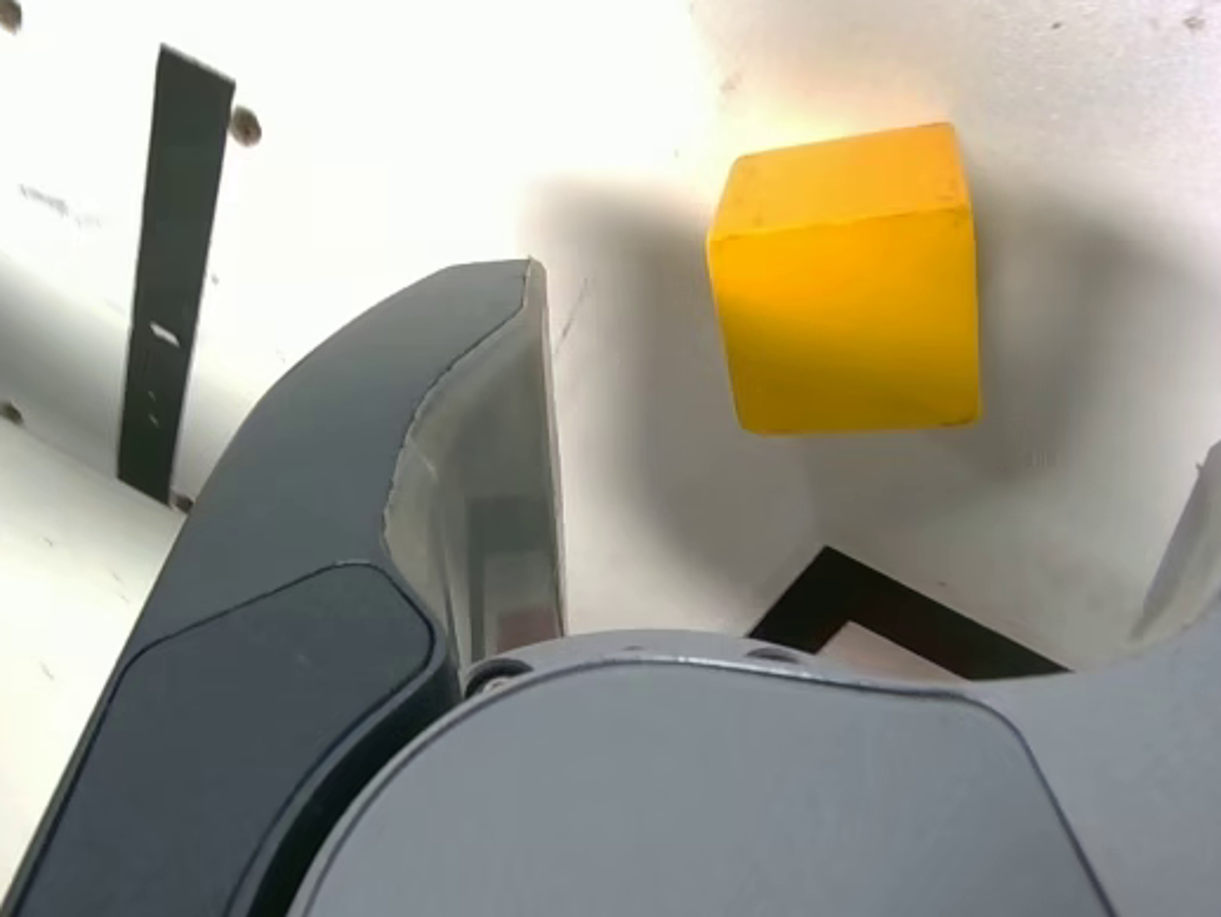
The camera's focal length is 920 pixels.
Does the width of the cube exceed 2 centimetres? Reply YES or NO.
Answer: YES
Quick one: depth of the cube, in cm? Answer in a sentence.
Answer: The photo places the cube at a depth of 14.7 centimetres.
